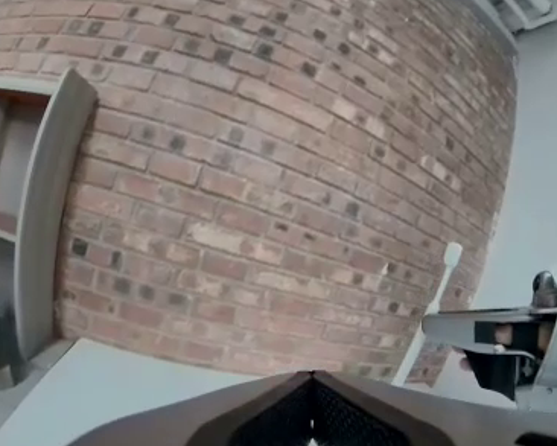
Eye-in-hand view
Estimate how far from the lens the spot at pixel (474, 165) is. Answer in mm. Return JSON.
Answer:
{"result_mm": 672}
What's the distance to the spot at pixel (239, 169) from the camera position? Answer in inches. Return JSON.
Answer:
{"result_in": 20.6}
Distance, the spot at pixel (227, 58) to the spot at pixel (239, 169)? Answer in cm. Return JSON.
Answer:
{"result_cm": 27.3}
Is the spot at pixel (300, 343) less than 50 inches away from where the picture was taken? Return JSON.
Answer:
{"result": true}
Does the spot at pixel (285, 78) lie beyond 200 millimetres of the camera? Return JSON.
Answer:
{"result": true}
